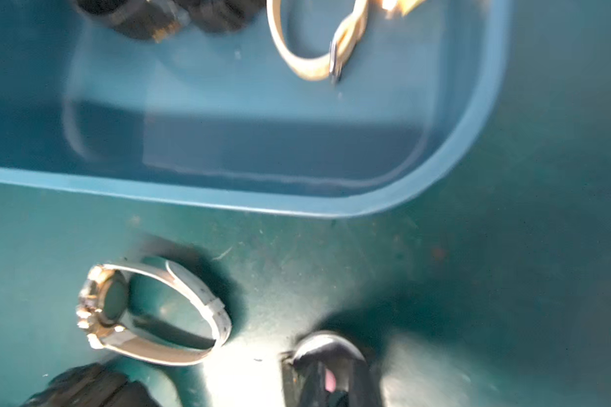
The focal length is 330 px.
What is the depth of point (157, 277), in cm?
15.4
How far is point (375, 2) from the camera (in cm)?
16.8
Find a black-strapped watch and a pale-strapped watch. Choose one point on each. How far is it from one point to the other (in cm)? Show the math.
Black-strapped watch: at (90, 396), depth ≈ 14.7 cm
Pale-strapped watch: at (103, 296), depth ≈ 16.3 cm
Gap in the image plane ≈ 3.8 cm
Depth gap = 16.3 - 14.7 = 1.6 cm
Straight-line distance = √(gap in the image plane² + depth gap²) = √(3.8² + 1.6²) = 4.1 cm
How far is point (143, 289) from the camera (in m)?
0.181
